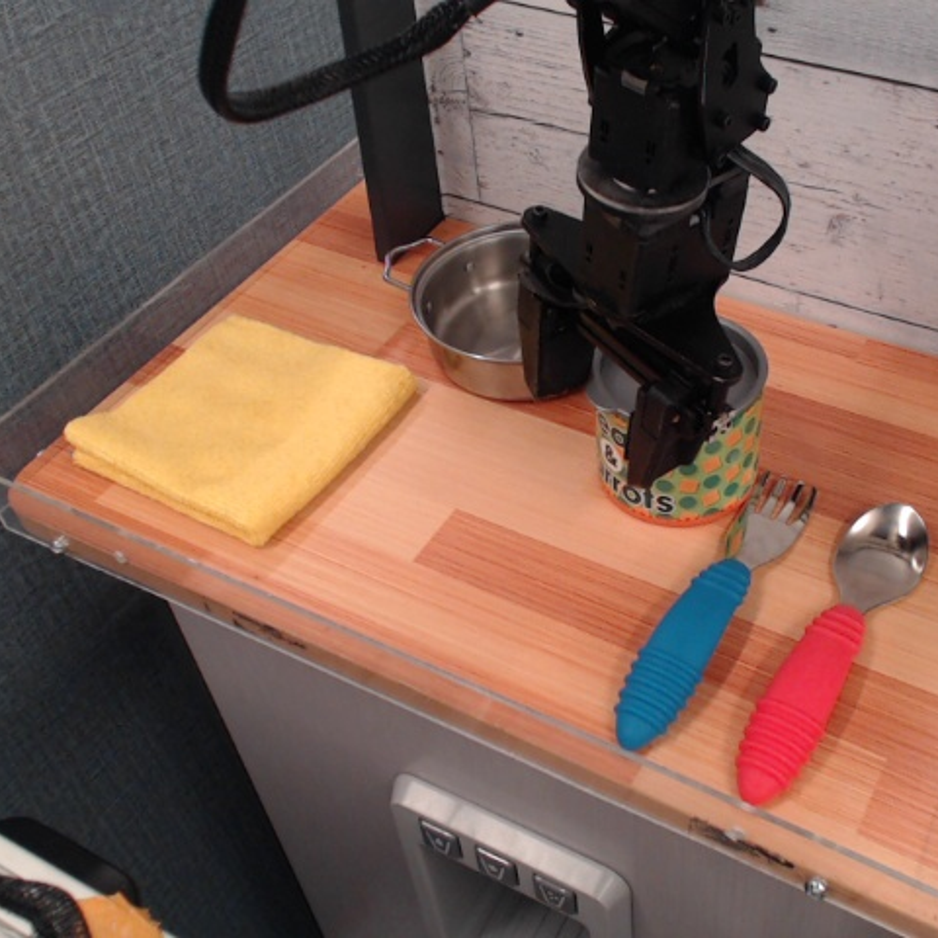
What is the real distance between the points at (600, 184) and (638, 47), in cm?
3.9
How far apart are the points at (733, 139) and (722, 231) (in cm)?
3.9
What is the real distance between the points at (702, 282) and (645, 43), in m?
0.081
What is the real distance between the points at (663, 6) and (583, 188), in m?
0.073
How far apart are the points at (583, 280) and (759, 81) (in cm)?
8.5
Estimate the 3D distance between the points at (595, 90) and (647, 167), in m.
0.026
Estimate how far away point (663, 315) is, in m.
0.379
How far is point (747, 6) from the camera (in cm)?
31.0
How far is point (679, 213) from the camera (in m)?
0.346
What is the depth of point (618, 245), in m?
0.363
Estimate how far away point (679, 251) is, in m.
0.368
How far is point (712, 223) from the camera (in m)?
0.371
